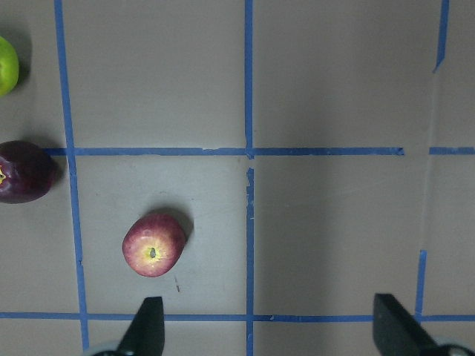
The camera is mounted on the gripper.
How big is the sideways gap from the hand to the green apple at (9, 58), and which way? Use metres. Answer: 0.287 metres left, approximately.
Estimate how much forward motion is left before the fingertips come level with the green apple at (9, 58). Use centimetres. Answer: 26.3 centimetres more.
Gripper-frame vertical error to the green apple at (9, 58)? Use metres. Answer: You'd move 0.171 metres up.
